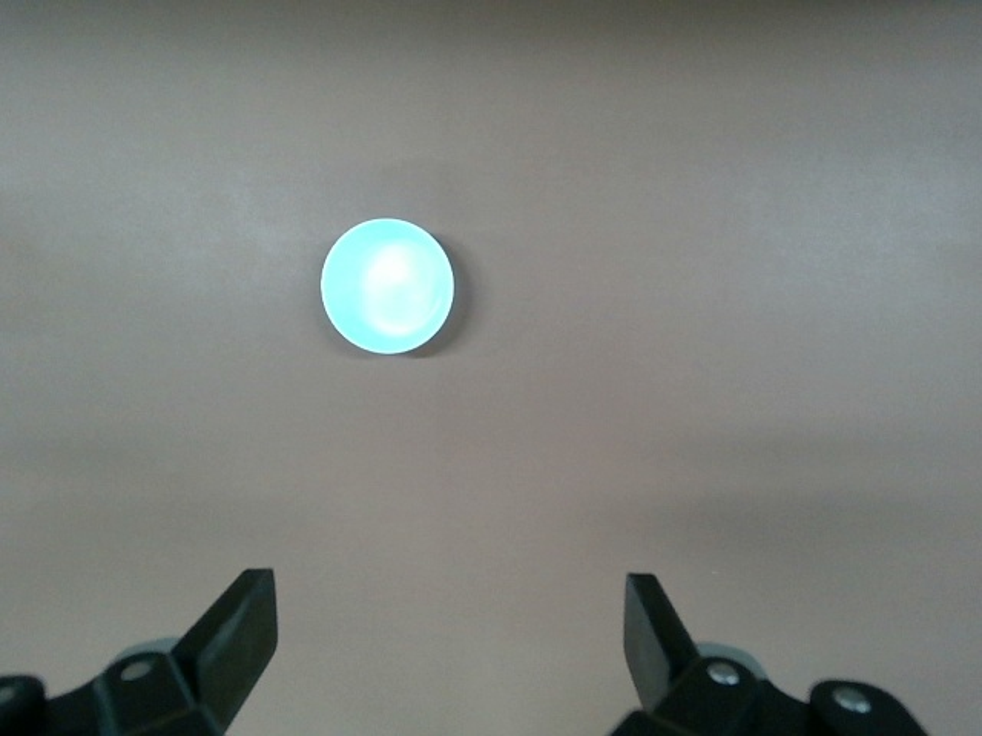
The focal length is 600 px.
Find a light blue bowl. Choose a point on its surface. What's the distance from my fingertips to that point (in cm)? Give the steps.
Where the fingertips would meet: at (455, 586), depth ≈ 16.4 cm
Light blue bowl: at (387, 276), depth ≈ 56.1 cm
Forward = object depth − fingertip depth = 56.1 − 16.4 = 39.7 cm
Right of the fingertips ≈ -9.1 cm
Down from the fingertips ≈ -14.8 cm
Straight-line distance = √(forward² + right² + down²) = √(39.7² + (-9.1)² + (-14.8)²) = 43.3 cm
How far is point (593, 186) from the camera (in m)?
0.553
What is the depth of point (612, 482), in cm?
58.3
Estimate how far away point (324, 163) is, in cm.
56.2
